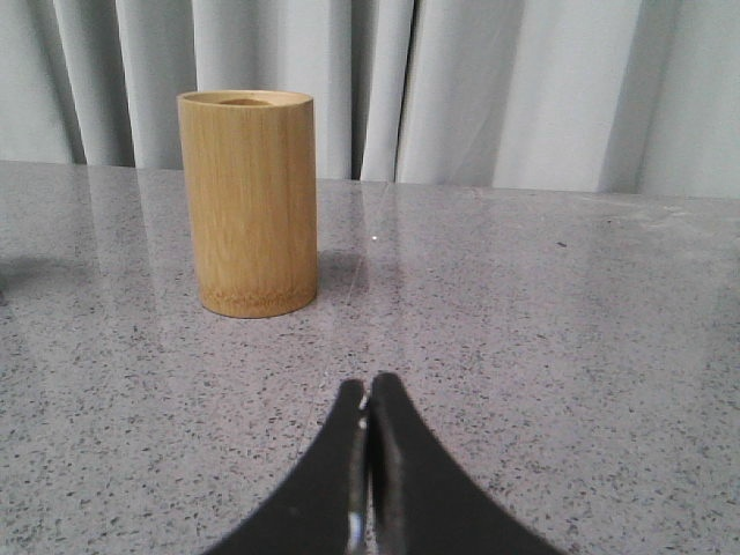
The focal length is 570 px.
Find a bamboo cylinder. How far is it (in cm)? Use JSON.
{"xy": [246, 201], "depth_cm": 32.1}
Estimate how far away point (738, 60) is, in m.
0.61
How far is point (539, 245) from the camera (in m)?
0.49
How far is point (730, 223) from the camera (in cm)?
56.3
